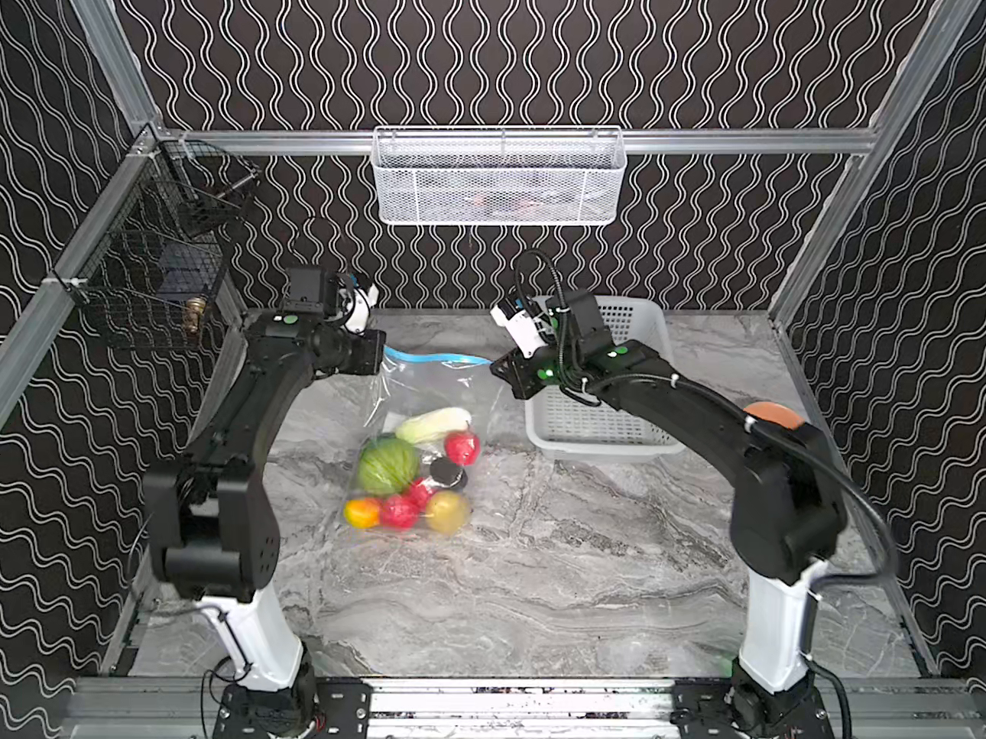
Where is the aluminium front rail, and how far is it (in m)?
(909, 717), 0.772 m
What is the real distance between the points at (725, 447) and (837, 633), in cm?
50.2
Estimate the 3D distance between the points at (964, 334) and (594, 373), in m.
0.54
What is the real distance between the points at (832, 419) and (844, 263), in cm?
29.5
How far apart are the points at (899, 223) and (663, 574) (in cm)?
67.8
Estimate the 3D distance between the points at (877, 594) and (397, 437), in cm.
77.3
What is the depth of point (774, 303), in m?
1.25
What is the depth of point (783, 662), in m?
0.62
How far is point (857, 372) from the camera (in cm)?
102.0
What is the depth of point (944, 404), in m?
0.81
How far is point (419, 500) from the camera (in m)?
0.88
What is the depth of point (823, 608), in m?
0.85
